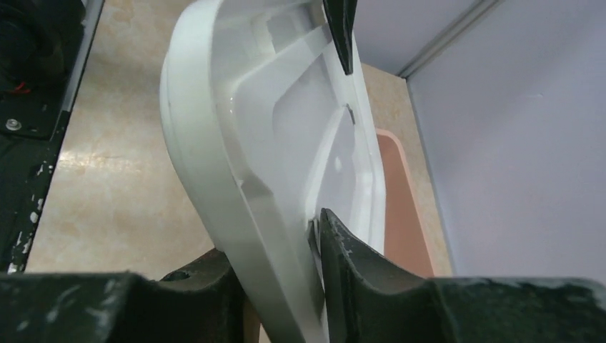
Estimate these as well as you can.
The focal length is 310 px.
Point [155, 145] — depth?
About 0.45m.
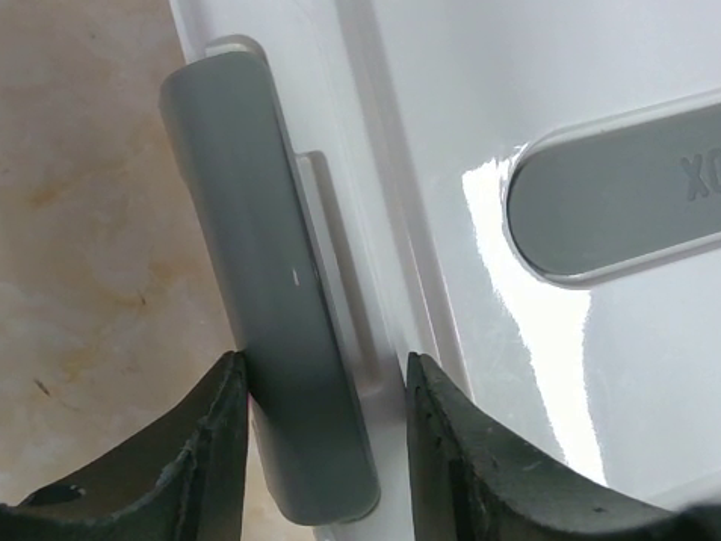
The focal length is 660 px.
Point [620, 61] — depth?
About 0.16m.
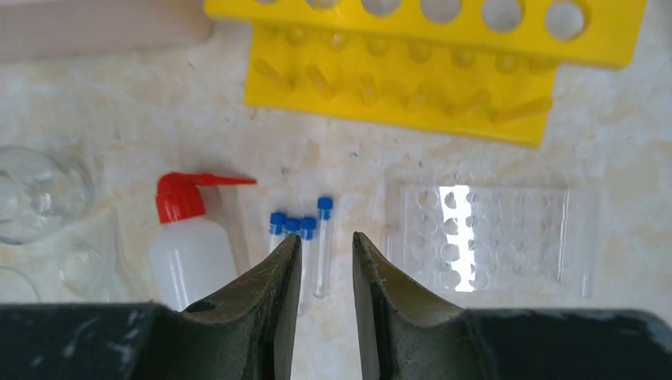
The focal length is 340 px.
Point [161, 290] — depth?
About 0.26m.
